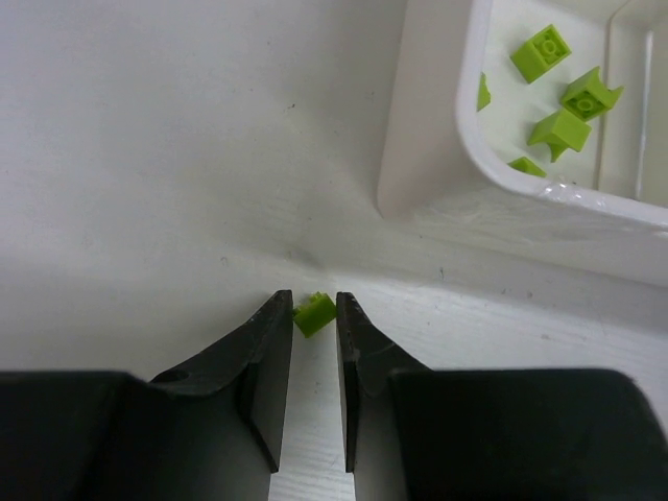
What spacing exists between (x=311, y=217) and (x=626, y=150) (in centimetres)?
15.4

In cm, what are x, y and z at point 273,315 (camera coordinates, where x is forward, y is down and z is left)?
(11.6, 1.7, 1.8)

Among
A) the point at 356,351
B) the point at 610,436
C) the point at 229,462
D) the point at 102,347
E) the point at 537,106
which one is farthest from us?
the point at 537,106

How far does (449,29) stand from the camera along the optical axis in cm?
9.5

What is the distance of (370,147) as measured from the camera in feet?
0.559

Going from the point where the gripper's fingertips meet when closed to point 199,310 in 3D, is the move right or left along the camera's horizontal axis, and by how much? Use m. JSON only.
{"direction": "left", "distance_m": 0.045}

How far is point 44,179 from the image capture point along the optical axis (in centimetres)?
14.4

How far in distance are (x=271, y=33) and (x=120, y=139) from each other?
0.240ft

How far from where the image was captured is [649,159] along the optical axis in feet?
0.612

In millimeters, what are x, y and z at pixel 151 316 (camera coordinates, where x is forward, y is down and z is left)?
(148, 22, 67)

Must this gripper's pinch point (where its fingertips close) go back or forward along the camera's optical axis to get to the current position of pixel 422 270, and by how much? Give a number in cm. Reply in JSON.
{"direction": "forward", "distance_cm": 2.2}

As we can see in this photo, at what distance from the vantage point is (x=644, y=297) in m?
0.194

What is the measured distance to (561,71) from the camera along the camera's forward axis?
0.191 metres

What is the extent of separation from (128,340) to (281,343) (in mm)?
76

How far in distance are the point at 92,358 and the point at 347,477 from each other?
112 mm

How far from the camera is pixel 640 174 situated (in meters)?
0.189

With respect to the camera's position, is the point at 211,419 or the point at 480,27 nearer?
the point at 211,419

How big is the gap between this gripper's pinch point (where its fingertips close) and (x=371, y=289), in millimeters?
26

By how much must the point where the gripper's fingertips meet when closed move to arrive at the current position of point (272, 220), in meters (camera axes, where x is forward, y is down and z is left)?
(0.010, -0.030, 0.019)

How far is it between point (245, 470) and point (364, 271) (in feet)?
0.340

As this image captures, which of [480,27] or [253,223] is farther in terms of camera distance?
[253,223]

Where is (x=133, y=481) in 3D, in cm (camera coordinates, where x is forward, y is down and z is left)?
(3.5, 2.0, 1.8)

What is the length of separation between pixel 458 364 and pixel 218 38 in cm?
16.5

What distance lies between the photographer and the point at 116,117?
15.0 centimetres

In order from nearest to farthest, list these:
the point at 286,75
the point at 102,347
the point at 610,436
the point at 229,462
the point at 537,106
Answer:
the point at 610,436, the point at 229,462, the point at 102,347, the point at 286,75, the point at 537,106

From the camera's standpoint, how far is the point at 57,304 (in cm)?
14.2
